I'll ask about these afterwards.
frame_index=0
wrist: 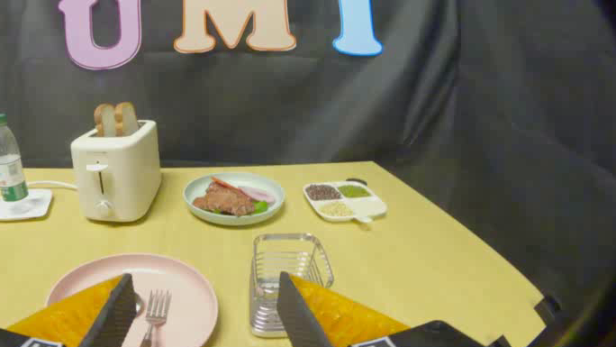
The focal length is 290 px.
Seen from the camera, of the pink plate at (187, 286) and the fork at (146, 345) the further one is the pink plate.
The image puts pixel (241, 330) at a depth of 297 mm.
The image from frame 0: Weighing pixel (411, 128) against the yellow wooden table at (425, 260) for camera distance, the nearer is the yellow wooden table at (425, 260).
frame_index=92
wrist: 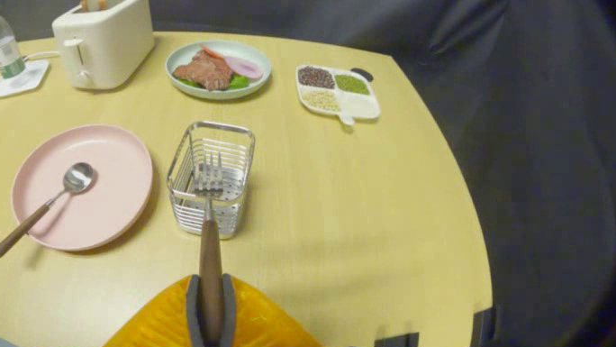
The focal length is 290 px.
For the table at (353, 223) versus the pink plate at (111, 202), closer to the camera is the pink plate.
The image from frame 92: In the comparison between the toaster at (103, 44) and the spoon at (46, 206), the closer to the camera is the spoon.
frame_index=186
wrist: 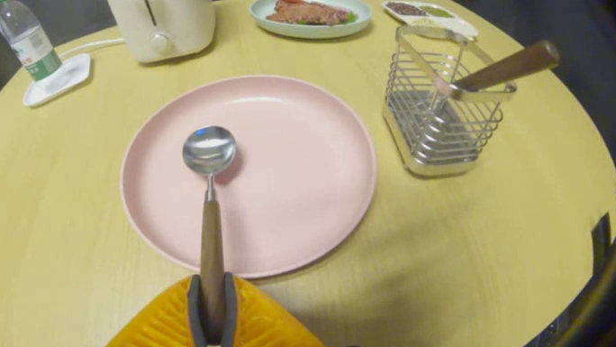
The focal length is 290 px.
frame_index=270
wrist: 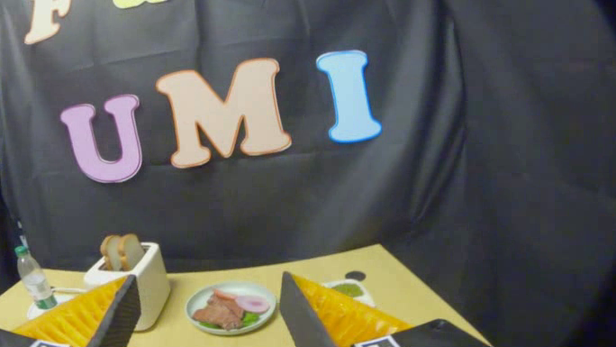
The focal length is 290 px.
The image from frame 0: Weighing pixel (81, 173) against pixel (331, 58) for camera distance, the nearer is pixel (81, 173).
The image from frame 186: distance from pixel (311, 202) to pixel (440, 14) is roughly 540 mm
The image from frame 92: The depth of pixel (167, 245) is 305 mm.
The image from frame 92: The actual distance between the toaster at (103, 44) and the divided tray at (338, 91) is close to 440 mm.
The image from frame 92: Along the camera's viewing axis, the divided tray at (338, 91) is 556 mm out.
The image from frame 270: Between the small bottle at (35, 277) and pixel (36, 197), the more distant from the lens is pixel (36, 197).
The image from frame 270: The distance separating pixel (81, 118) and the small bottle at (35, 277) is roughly 568 mm.
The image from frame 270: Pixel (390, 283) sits 716 mm from the camera.
